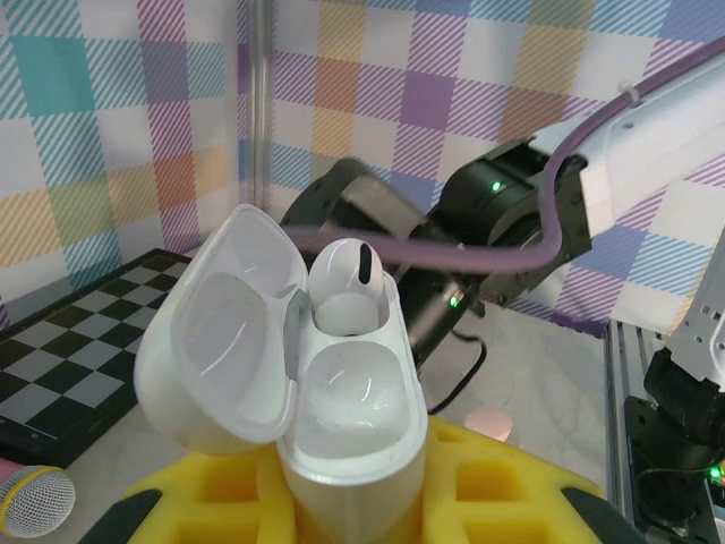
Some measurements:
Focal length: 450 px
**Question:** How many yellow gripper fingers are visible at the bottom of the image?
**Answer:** There are two yellow gripper fingers visible.

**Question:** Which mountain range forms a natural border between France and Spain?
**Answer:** The Pyrenees.

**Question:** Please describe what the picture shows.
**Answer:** A gripper with yellow fingers holds an open white earbud case containing one earbud, with a checkered board, a microphone head and black and white robotic arms in front of a colorful plaid backdrop.

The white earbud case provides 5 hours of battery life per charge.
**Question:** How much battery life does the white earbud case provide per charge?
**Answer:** The white earbud case provides 5 hours of battery life per charge.

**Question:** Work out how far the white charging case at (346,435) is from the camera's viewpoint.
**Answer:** 58 millimetres.

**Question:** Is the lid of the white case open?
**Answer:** Yes, it is open.

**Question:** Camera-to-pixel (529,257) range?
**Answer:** 229 millimetres.

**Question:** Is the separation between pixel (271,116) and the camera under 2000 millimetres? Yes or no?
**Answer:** Yes.

